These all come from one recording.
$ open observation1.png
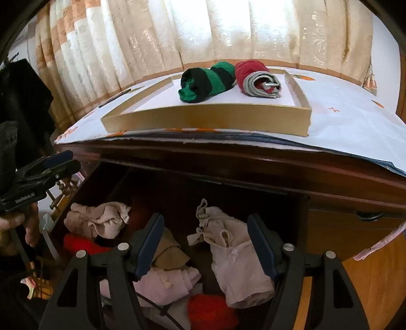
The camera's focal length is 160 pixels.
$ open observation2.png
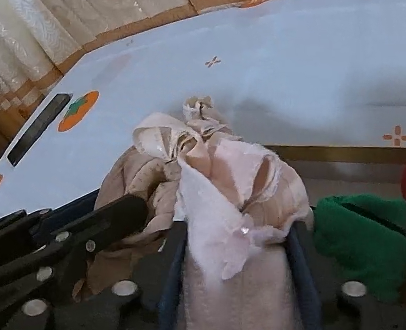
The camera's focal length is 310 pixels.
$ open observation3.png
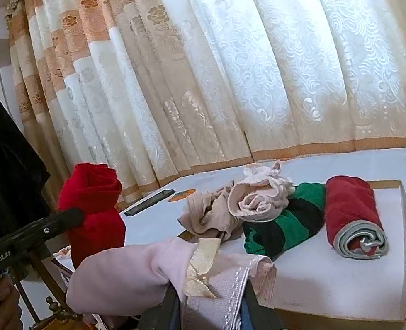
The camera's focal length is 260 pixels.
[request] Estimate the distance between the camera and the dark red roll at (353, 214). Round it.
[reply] ~9 in
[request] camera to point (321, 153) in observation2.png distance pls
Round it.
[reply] ~7 in
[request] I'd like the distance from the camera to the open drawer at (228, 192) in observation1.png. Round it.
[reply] ~11 in
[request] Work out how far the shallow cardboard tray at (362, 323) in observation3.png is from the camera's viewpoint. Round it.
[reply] ~5 in
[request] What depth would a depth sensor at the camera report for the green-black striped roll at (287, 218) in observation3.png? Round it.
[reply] ~12 in
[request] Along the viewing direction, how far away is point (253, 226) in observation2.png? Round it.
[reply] ~4 in
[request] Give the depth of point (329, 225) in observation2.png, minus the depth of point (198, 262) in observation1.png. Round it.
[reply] -3 in
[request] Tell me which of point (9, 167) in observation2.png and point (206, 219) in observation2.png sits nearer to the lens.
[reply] point (206, 219) in observation2.png
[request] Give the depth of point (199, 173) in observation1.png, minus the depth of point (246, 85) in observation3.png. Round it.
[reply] -20 in
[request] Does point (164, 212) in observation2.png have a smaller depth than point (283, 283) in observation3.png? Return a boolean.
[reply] true
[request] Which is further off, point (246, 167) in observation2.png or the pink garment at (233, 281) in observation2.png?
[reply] point (246, 167) in observation2.png
